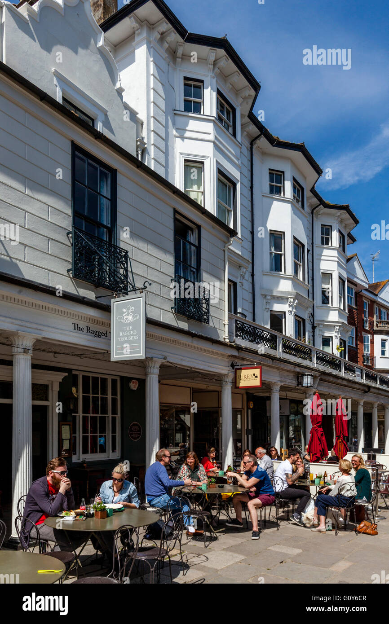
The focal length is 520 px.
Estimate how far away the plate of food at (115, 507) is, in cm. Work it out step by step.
Edges: (104, 505), (124, 508)
Actual size ≈ 27.1 cm
Size in pixels = √((124 − 104)² + (508 − 505)²) = 20 px
Distance from the camera = focal length × actual size / size in pixels = 520 × 27.1 / 20 = 704.6 cm
